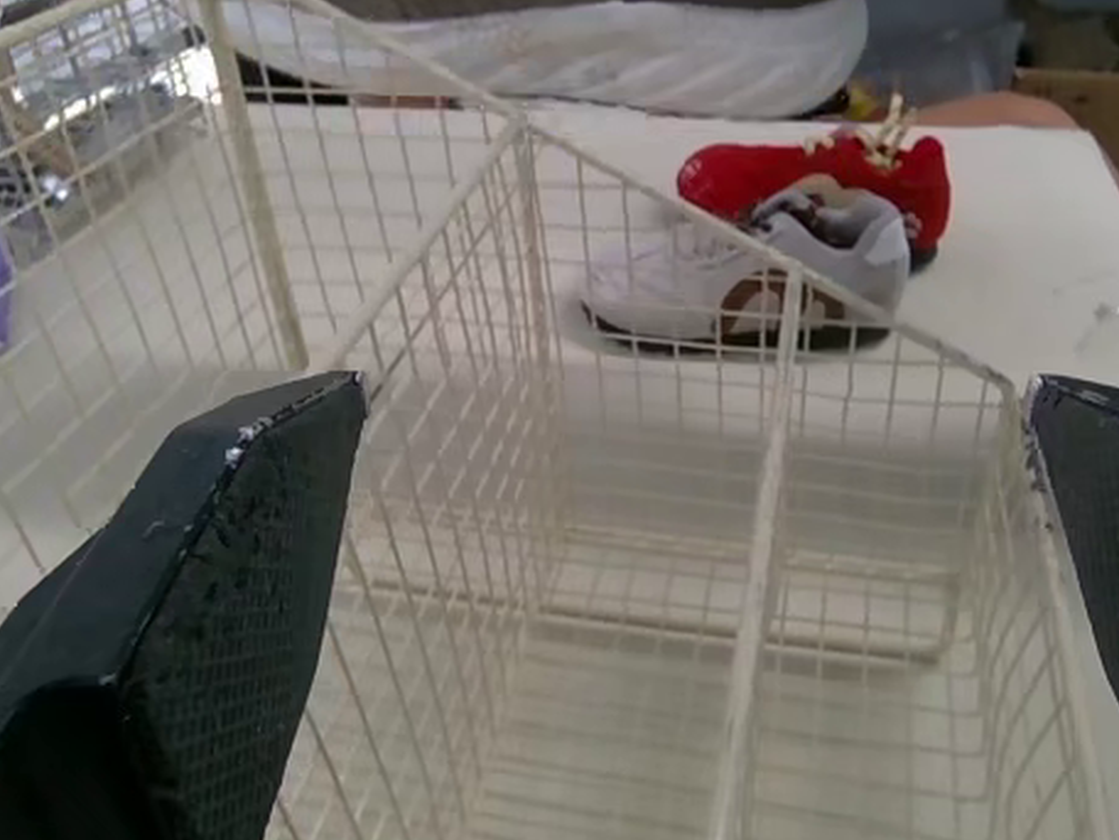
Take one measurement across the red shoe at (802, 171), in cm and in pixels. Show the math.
Physical span ≈ 14.6 cm
Edges: (705, 147), (948, 208)
Span in the image = √((948 - 705)² + (208 - 147)²) = 251 px
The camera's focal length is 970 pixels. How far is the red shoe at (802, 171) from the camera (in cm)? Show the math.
Depth = focal length × physical span / span in the image = 970 × 14.6 / 251 = 56.4 cm
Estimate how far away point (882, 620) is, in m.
0.342
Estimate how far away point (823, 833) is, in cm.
28.0
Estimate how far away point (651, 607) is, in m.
0.350
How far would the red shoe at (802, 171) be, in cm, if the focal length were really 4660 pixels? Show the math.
Depth = focal length × physical span / span in the image = 4660 × 14.6 / 251 = 271.1 cm
